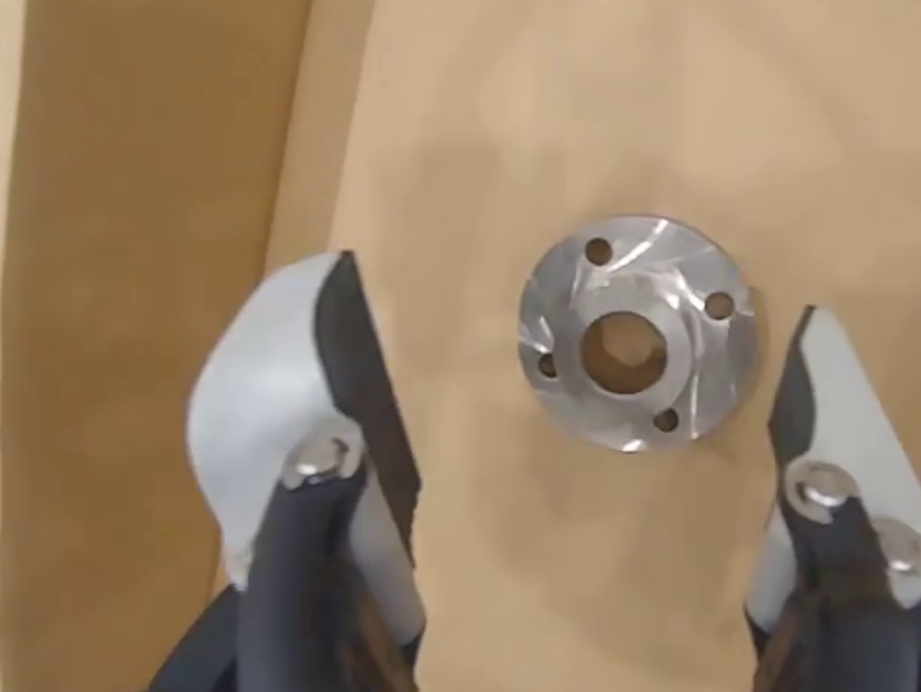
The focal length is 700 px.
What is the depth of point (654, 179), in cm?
16.3
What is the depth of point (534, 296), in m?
0.164
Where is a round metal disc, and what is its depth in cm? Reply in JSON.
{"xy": [695, 378], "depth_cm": 16.0}
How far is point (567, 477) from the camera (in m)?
0.184
